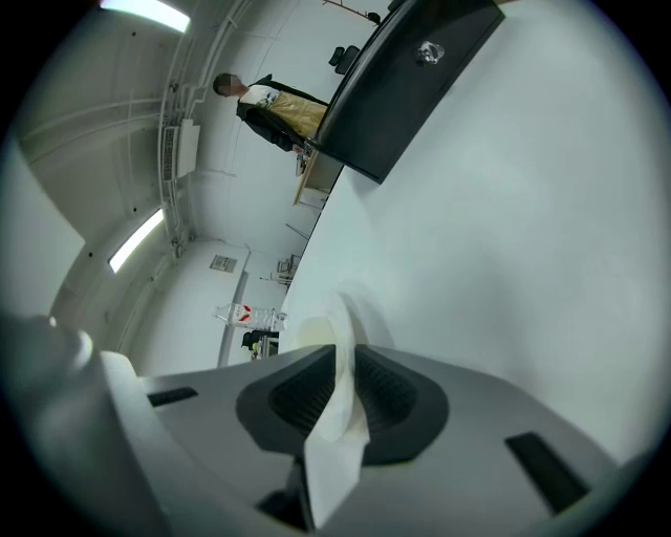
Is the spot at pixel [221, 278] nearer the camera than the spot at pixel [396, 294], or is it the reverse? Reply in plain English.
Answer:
The spot at pixel [396, 294] is nearer the lens.
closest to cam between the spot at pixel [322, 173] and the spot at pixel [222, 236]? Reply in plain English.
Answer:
It looks like the spot at pixel [322, 173] is nearer.
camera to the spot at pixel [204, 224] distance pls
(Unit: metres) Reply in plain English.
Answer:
Around 2.67 m.
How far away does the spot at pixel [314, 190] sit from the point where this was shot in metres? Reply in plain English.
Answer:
Maybe 2.65 m.
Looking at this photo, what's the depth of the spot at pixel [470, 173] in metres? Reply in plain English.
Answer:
Looks like 0.06 m.
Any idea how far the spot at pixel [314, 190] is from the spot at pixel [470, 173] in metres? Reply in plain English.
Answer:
I'd say 2.96 m.
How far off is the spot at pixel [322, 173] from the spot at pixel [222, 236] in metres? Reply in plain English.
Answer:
Just about 2.48 m.
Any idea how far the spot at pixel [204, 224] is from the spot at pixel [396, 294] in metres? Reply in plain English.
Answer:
Close to 3.96 m.
